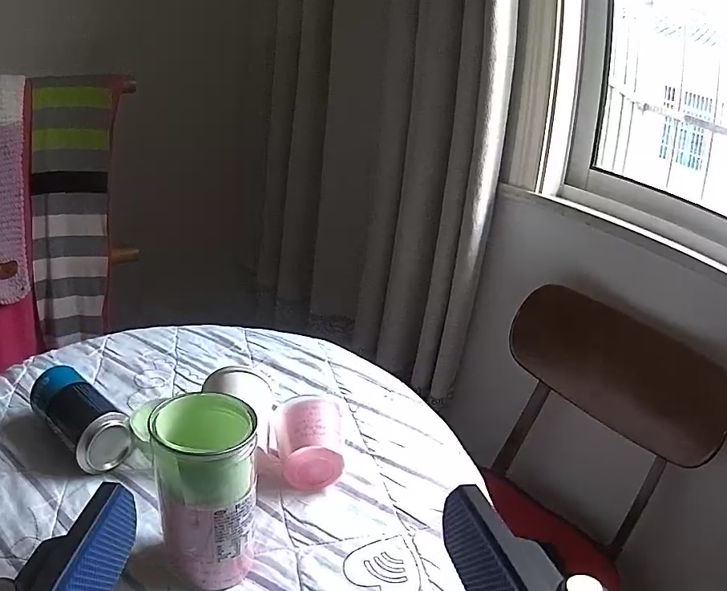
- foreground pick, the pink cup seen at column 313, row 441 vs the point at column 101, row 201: The pink cup seen at column 313, row 441.
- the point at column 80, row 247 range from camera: 1.08 m.
